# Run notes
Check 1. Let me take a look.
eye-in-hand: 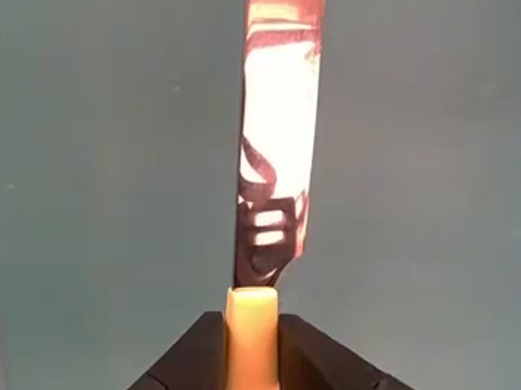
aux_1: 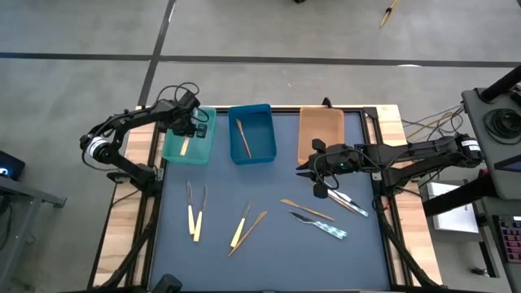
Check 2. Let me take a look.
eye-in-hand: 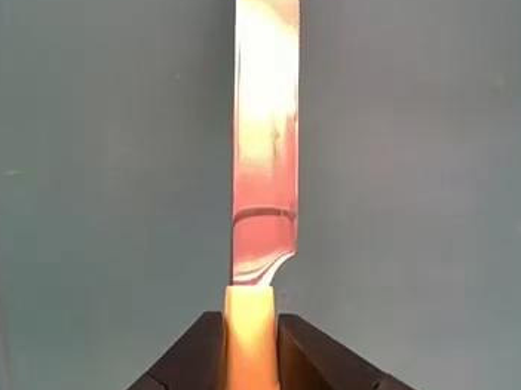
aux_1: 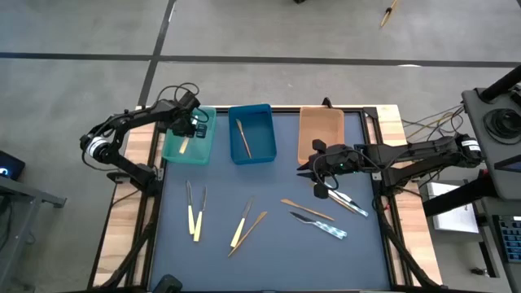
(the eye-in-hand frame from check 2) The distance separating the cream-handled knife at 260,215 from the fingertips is 1.1 inches.
